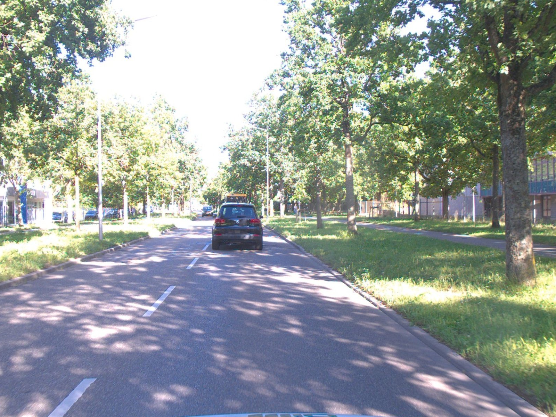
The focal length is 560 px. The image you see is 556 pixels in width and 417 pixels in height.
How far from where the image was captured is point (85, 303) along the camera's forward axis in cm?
913

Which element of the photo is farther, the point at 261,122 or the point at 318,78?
the point at 261,122

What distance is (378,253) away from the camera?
16.3m

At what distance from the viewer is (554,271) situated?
11.1 meters

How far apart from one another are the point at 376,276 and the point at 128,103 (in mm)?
29768

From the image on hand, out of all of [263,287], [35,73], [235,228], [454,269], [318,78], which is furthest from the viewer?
[318,78]

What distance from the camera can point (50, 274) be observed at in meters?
13.7

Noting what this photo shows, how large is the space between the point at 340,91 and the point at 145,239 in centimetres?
1197

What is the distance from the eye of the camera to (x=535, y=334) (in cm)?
610

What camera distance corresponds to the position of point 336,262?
14.5 m

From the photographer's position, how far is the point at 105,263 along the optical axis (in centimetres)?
1600

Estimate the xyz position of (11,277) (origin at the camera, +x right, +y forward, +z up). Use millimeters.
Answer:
(-5791, 12067, -1426)

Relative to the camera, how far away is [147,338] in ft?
21.4

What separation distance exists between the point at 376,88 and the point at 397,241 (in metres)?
7.36

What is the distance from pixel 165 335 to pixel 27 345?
1.56m

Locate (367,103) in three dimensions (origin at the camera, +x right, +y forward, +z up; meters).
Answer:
(3.55, 22.47, 4.00)

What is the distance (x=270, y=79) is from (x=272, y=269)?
11.1 meters

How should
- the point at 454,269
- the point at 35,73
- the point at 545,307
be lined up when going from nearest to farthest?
1. the point at 545,307
2. the point at 454,269
3. the point at 35,73

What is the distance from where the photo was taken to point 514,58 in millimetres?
9719

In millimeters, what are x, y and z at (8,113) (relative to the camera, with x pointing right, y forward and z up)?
(-7476, 15365, 2519)

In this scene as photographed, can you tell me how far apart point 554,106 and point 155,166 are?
2560cm

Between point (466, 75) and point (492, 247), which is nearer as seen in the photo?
point (466, 75)

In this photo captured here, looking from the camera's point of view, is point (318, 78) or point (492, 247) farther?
point (318, 78)
